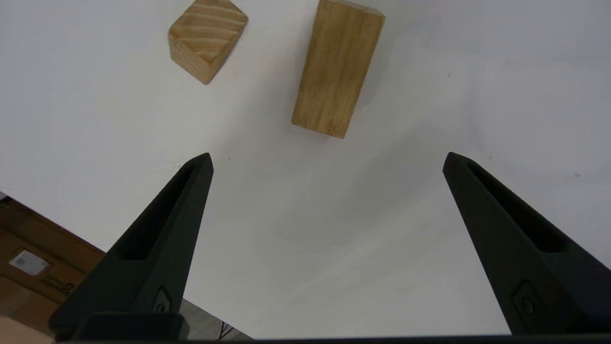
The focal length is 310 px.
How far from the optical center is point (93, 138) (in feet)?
0.72

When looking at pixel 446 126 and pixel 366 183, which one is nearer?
pixel 446 126

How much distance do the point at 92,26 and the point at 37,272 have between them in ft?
2.71

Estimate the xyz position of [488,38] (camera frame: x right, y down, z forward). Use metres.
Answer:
(0.091, -0.070, 0.155)

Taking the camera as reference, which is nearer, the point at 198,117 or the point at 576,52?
the point at 576,52

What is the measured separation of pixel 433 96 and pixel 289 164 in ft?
0.32

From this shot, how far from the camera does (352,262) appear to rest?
0.25 m

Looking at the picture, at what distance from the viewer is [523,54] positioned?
15.7cm

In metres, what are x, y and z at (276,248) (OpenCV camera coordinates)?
(-0.027, 0.060, 0.255)

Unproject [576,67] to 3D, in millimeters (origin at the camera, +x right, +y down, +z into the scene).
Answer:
(137, -56, 157)

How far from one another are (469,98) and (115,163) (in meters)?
0.24

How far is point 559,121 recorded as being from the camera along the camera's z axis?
0.17m

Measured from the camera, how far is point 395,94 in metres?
0.18

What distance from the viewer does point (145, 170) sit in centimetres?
22.9

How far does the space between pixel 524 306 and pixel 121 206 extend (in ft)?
0.89

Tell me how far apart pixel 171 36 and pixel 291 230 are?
0.15 meters

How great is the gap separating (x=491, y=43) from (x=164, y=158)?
21.5cm

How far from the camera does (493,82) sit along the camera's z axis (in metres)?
0.17

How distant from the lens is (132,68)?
188 mm

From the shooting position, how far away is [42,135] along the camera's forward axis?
224mm

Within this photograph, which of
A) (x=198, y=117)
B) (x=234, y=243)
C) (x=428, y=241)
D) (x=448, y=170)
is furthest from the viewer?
(x=234, y=243)

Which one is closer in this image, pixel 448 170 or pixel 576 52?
pixel 448 170

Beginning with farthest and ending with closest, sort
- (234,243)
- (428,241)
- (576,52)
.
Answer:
1. (234,243)
2. (428,241)
3. (576,52)
